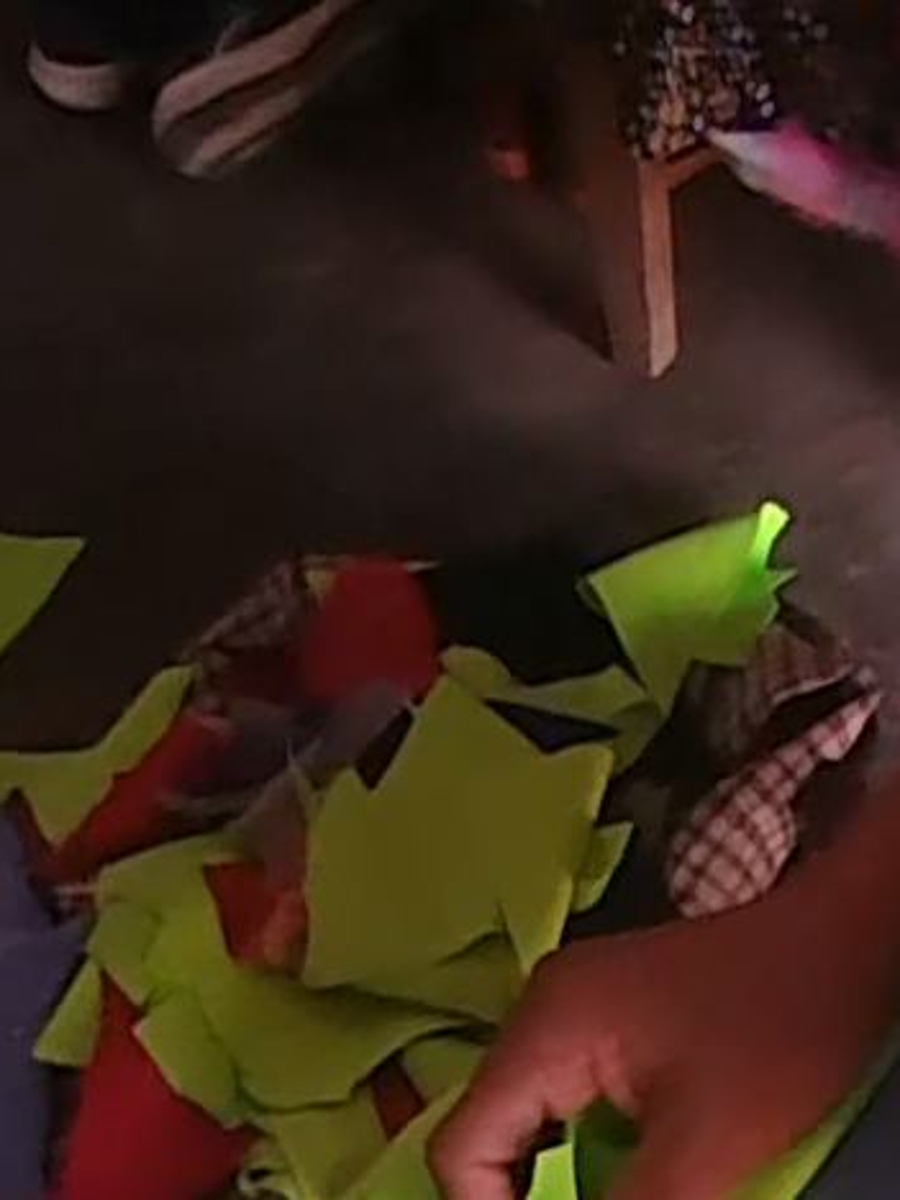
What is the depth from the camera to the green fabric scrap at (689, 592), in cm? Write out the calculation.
Edges: (609, 622), (791, 515)
Real size across the view ~ 12.1 cm
Size in the image = sqrt((791 - 609)**2 + (622 - 515)**2) = 211 px
Focal length ~ 1700 px
Depth = focal length * real size / size in the image = 1700 * 12.1 / 211 = 97.5 cm
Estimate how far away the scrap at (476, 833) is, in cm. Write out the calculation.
Edges: (310, 833), (594, 833)
Real size across the view ~ 14.8 cm
Size in the image = 594 - 310 = 284 px
Depth = focal length * real size / size in the image = 1700 * 14.8 / 284 = 88.6 cm
